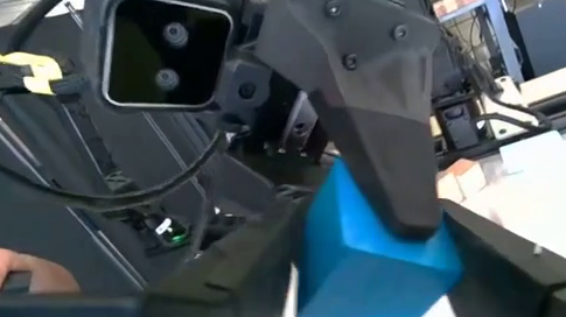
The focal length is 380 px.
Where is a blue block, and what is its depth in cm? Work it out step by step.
Location: (375, 277)
Opposite edges: (305, 230), (429, 307)
Size in the image = √((429 − 305)² + (307 − 230)²) = 146 px
Real size ≈ 3.5 cm
Distance = focal length × real size ÷ size in the image = 380 × 3.5 ÷ 146 = 9.1 cm
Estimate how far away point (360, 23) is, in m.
0.109
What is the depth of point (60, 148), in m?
1.553
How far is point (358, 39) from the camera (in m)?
0.110
